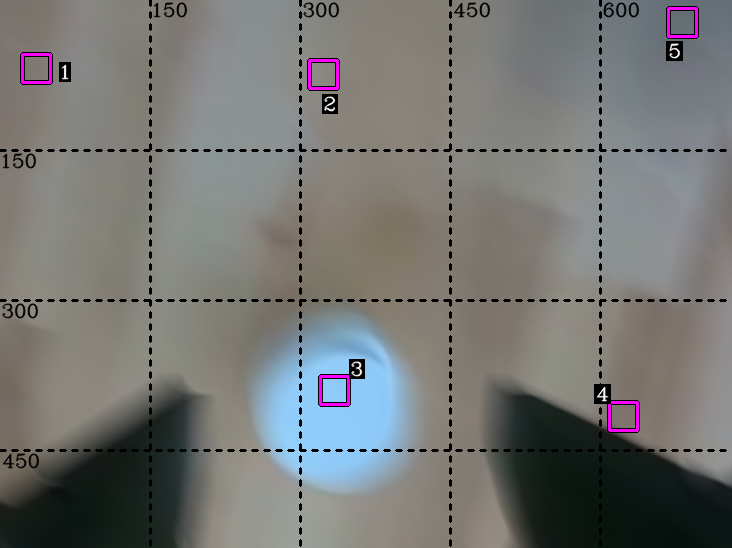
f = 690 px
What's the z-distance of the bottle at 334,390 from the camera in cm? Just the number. 16.7
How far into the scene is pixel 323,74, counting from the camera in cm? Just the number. 23.1
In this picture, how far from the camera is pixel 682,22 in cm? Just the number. 23.8
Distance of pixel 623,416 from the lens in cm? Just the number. 24.6
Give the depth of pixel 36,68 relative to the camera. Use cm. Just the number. 22.4
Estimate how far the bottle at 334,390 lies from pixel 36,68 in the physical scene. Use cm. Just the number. 15.3
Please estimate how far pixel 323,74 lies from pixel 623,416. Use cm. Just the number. 15.5
